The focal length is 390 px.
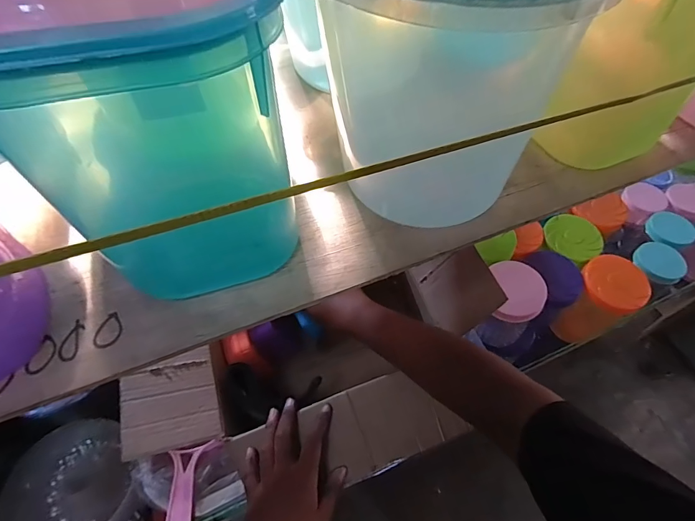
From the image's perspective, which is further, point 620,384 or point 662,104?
point 620,384

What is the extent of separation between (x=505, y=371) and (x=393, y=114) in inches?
10.56

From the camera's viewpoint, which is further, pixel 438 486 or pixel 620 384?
pixel 620 384

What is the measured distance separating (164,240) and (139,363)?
0.07 meters

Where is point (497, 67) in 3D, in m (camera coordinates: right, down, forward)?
(0.122, -0.156, 0.313)

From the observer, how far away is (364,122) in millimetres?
373

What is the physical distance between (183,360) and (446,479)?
94.4 cm

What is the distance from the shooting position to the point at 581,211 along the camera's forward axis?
0.81 m

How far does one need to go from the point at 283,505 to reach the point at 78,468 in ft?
1.59

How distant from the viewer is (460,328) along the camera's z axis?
0.49 meters

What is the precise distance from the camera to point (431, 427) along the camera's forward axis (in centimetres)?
48.3

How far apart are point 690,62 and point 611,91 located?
0.07 metres

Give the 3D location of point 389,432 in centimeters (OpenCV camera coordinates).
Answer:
(5.5, 21.7, 48.6)

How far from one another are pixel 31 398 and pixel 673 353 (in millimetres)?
1816

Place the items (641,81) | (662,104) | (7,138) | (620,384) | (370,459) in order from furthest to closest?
(620,384) → (370,459) → (641,81) → (662,104) → (7,138)

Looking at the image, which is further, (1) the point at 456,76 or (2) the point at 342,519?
(2) the point at 342,519

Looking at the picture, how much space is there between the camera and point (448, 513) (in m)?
1.11

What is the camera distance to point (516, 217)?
0.29 m

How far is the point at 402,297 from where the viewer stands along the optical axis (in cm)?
72.4

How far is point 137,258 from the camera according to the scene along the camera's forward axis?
251 mm

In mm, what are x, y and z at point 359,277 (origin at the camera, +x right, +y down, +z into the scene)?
(9, 12, 264)

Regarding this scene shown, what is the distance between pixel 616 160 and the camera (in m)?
0.31

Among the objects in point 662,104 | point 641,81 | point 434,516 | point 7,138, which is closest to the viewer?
point 7,138
